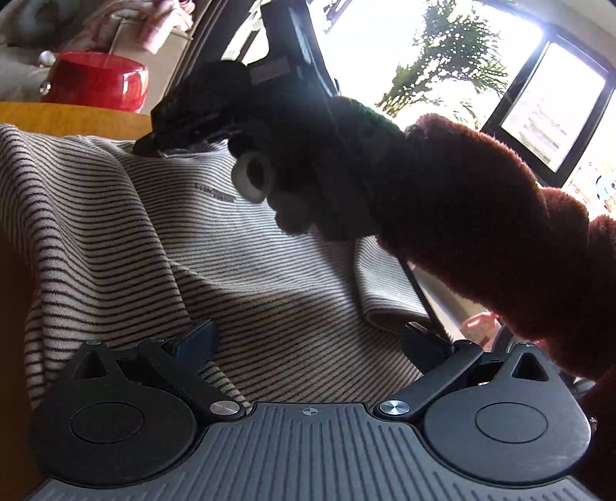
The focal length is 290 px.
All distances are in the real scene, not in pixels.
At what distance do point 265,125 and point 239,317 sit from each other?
11.5cm

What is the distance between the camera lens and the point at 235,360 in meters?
0.136

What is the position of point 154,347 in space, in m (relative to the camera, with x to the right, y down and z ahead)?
(-0.054, 0.032, 0.087)

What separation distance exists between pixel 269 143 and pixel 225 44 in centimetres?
143.5

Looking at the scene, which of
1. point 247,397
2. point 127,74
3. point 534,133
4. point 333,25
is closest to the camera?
point 247,397

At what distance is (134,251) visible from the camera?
0.406 feet

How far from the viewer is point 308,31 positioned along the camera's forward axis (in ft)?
0.451

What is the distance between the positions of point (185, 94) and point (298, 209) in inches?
4.14

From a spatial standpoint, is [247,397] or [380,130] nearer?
[247,397]

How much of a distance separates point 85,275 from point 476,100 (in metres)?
2.252

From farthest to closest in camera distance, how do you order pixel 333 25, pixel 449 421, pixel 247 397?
pixel 333 25 → pixel 247 397 → pixel 449 421

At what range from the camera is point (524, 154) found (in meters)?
1.484

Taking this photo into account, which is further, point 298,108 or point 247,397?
point 298,108

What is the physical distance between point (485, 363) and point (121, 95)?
64.2cm

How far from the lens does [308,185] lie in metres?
0.175

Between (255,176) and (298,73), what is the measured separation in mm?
71

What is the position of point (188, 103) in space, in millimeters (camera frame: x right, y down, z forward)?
(-76, -95, 153)

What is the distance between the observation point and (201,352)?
4.54 inches

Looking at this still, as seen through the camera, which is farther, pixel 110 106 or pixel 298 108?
pixel 110 106

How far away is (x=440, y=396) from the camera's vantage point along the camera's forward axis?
6.7 centimetres

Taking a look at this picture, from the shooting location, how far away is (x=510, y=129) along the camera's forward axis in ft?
5.006

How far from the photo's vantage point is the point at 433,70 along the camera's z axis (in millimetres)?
1623

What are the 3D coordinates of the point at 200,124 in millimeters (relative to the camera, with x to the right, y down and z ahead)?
(-73, -88, 171)
